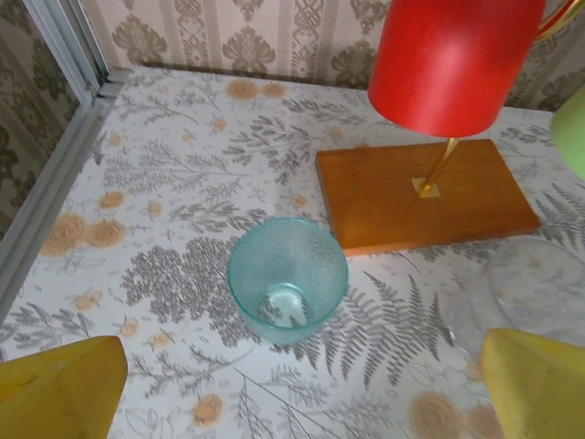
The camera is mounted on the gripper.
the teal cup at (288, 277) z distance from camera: 312 millimeters.
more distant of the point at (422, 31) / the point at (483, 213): The point at (483, 213).
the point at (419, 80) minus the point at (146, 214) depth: -163 millimeters.
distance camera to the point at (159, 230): 346 millimeters.
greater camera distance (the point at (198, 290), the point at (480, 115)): The point at (198, 290).
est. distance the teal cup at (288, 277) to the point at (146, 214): 158 millimeters.
